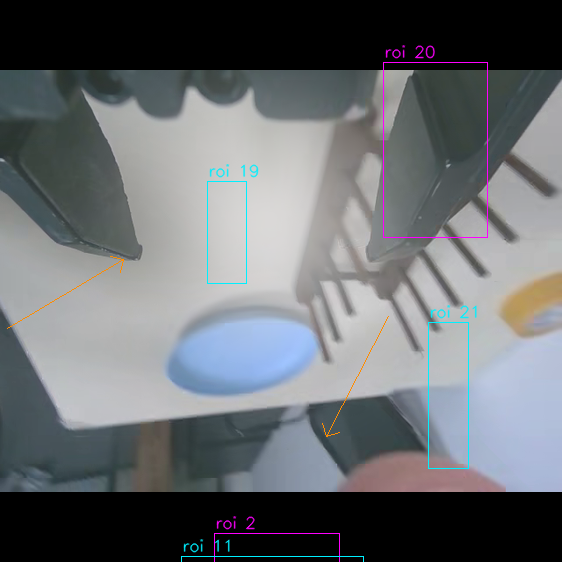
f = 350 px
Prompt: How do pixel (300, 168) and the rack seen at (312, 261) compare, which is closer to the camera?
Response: Pixel (300, 168).

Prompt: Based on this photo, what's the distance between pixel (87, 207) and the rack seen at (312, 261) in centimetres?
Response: 24.4 cm.

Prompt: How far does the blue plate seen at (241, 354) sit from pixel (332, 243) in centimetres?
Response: 21.1 cm.

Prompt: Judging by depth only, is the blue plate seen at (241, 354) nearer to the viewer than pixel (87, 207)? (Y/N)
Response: N.

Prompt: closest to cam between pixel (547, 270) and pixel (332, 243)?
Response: Pixel (332, 243).

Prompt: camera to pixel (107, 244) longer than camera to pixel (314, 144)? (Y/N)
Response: N.

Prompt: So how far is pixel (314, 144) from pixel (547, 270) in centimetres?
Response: 40.3 cm.

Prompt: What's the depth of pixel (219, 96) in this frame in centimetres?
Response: 5.8 cm.

